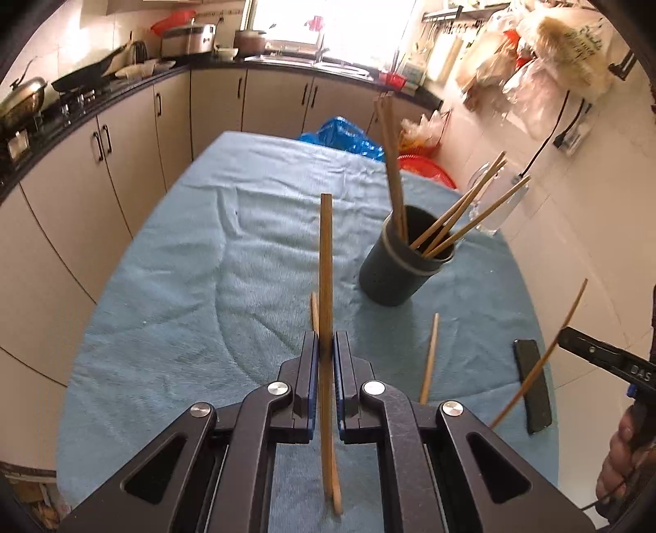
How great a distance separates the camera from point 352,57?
51.06 inches

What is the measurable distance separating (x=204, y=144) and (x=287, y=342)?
161.9 cm

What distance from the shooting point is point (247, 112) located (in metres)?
1.190

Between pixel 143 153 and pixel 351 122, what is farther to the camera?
pixel 351 122

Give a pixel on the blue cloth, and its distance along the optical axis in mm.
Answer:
(230,263), 286 mm

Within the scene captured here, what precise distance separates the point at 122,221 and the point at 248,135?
2.769ft

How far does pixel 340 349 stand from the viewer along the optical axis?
0.104m

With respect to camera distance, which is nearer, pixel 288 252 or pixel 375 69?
pixel 288 252

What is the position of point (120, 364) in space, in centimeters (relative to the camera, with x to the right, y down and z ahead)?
(-20.7, 9.2, 17.8)

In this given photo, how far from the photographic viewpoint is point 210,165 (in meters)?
0.393

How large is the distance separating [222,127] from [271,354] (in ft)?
5.006

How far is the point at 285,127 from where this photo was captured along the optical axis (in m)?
1.277

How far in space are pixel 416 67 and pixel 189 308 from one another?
6.097 ft

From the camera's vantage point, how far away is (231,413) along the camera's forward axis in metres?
0.070

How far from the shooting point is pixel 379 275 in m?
0.278

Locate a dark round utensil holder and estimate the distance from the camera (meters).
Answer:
[394,279], 0.265 meters

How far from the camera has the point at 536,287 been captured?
498mm

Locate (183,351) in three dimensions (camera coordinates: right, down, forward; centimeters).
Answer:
(-14.1, 7.7, 21.1)

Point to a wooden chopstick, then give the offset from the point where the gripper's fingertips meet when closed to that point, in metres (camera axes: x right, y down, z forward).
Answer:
(326,263), offset (0.000, -0.040, 0.006)

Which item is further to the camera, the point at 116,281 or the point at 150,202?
the point at 150,202
